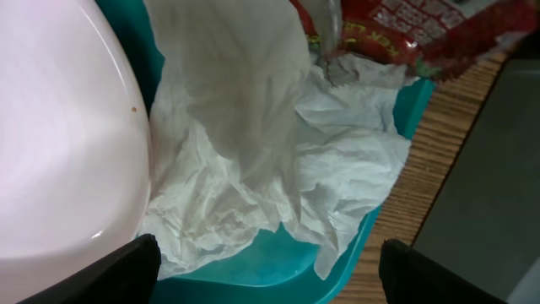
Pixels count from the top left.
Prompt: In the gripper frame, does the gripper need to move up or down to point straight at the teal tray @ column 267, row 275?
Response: down

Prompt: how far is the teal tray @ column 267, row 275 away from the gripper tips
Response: 8.2 cm

